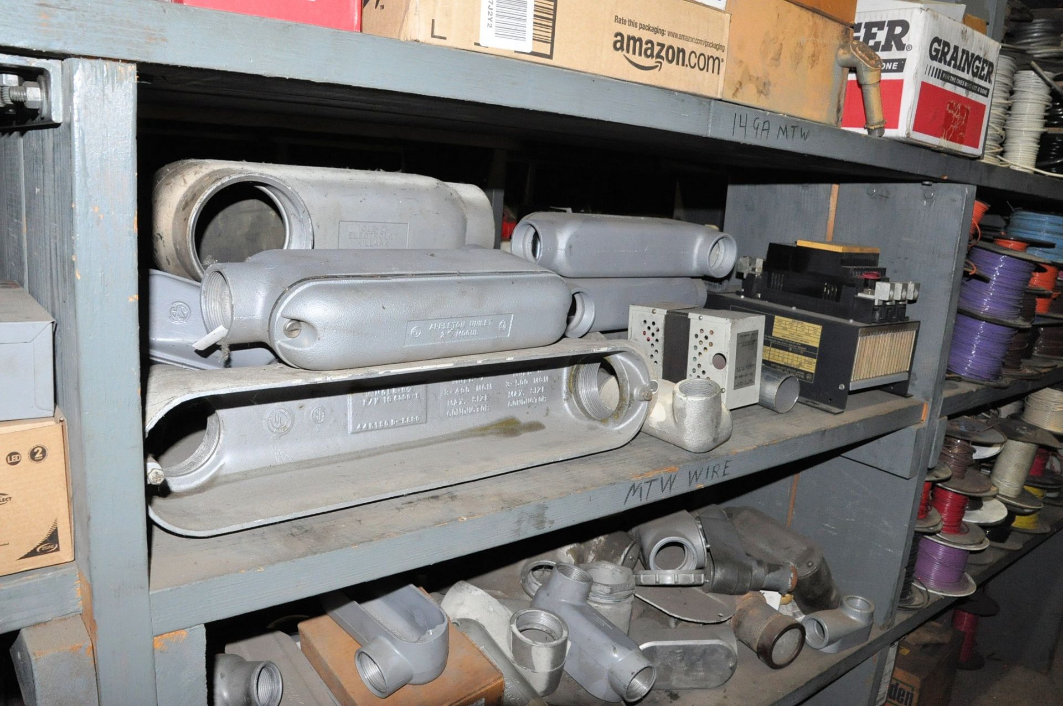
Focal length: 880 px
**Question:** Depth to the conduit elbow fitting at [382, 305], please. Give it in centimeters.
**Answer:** ~65.2cm

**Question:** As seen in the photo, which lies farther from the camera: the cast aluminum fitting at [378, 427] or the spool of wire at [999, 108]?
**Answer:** the spool of wire

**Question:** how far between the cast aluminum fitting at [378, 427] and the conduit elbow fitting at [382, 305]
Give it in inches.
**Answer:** ~6.5in

